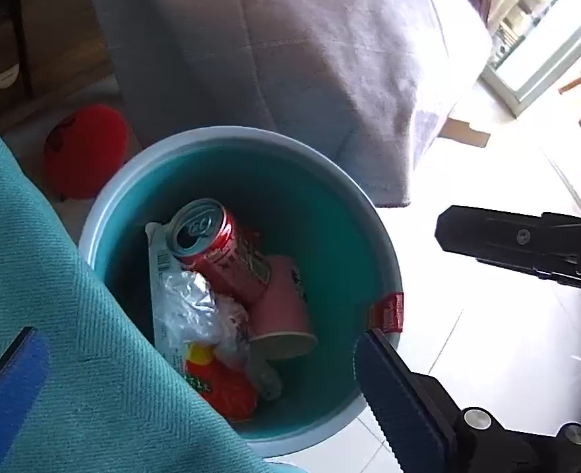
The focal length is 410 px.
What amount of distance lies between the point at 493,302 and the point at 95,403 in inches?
42.47

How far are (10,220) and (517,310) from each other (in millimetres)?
1219

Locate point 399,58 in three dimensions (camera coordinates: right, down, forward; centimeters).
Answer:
(11.7, -17.4, 37.1)

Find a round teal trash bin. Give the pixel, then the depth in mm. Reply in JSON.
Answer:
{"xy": [106, 219], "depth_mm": 244}

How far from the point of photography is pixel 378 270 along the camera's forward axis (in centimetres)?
31.8

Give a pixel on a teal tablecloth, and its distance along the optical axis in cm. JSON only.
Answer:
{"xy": [0, 259], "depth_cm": 15.2}

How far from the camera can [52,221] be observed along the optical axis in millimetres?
174

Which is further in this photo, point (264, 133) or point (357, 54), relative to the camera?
point (357, 54)

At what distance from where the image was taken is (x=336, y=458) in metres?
0.679

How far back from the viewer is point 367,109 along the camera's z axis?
0.350m

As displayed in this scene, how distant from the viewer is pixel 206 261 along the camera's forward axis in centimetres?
30.1

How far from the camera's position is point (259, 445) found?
22.5 centimetres

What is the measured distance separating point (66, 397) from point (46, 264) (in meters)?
0.062

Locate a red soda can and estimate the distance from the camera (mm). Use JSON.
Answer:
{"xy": [220, 250], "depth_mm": 302}

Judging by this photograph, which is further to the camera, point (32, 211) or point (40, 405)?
point (32, 211)

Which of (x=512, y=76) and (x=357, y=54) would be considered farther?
(x=512, y=76)

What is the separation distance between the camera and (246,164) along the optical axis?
326 mm

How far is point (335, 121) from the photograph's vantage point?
0.359 metres

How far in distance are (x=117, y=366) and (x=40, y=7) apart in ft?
1.564

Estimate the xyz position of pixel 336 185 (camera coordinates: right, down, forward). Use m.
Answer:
(0.038, -0.041, 0.325)

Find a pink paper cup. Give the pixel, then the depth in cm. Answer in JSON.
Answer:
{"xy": [279, 313], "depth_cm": 35.4}
